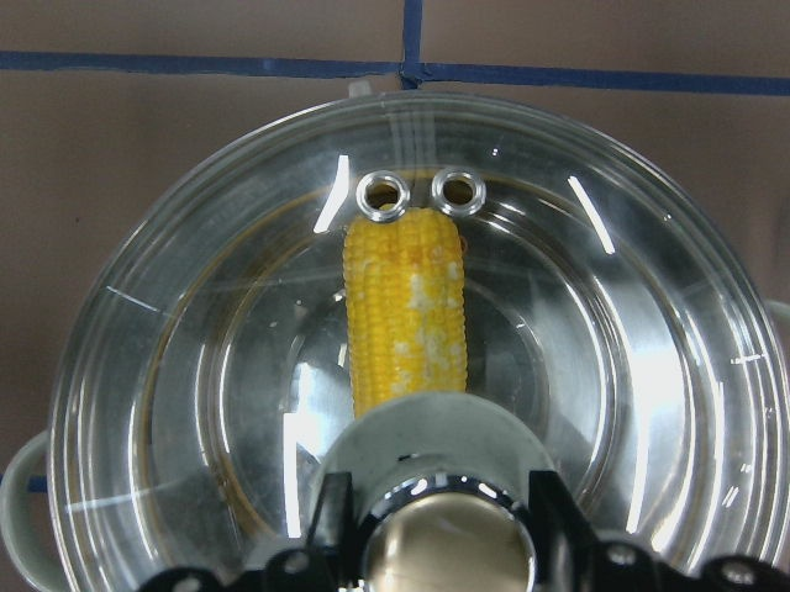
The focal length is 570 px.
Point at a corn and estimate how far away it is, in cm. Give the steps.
Position in the image: (407, 310)
Opposite edges: (347, 314), (465, 309)
Span in pixels = √((465 − 347)² + (314 − 309)²) = 118 px
Real span ≈ 4.9 cm
Distance = focal length × real span / span in pixels = 570 × 4.9 / 118 = 23.7 cm
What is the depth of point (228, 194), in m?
0.186
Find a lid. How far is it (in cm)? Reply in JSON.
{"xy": [617, 371], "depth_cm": 22.5}
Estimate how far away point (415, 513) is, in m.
0.121
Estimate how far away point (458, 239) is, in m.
0.229
